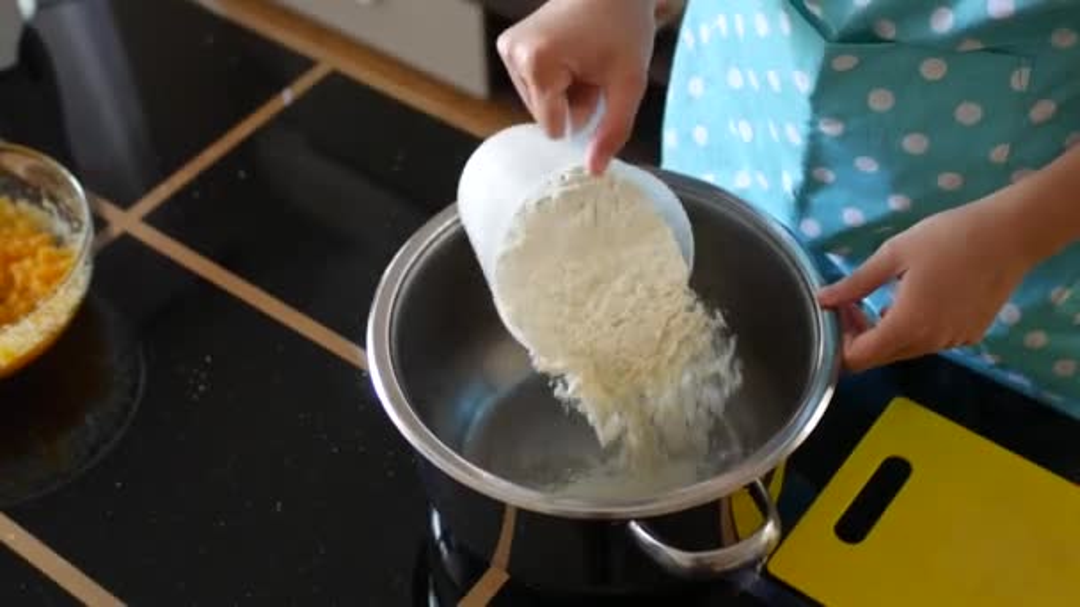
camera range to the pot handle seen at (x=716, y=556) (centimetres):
98
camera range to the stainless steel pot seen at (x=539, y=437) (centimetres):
115
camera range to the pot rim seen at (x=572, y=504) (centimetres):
95
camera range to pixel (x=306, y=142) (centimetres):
148
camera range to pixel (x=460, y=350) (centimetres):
117
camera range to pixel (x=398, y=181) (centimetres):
144
